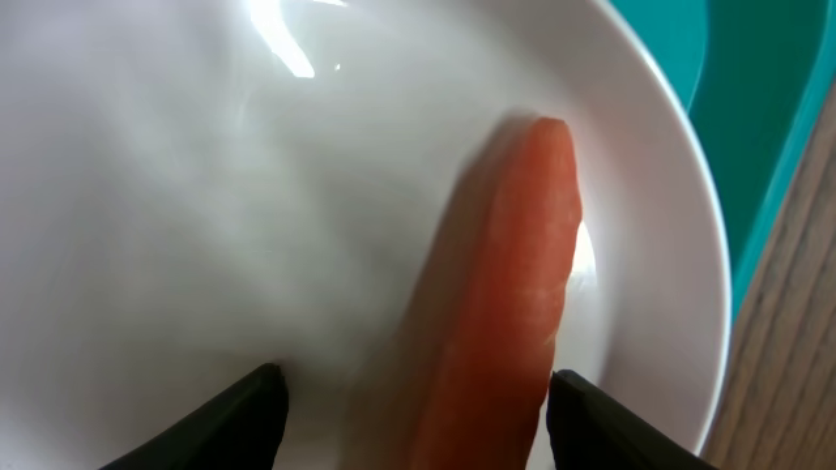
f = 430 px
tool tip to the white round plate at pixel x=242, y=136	6 centimetres
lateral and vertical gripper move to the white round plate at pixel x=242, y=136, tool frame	3 centimetres left and 5 centimetres up
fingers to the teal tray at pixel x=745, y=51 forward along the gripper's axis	2 centimetres
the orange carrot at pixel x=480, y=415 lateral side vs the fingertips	right
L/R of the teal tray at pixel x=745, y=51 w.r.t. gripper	right
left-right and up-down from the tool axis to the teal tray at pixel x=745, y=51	6 centimetres right and 7 centimetres up
